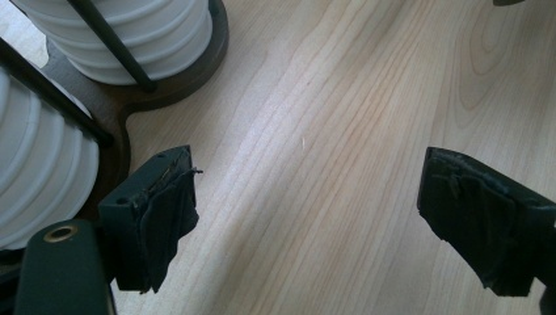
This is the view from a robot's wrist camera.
What's the depth to the cup stacks at (x=39, y=163)? Roughly is fine. Answer: 0.11 metres
Distance from camera to pixel (x=446, y=138): does it exceed 0.3 metres? Yes or no? Answer: no
Verify: pixel (x=55, y=89) has smaller depth from the camera than pixel (x=336, y=238). Yes or no? Answer: yes
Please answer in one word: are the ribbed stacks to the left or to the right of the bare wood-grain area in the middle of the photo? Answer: Left
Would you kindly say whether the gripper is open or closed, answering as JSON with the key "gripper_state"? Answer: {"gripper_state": "open"}
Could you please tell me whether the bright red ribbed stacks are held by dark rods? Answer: The ribbed stacks held by dark rods are actually white, not bright red.
Looking at this photo, what's the depth of pixel (x=199, y=151)? Roughly is fine. Answer: 0.16 metres
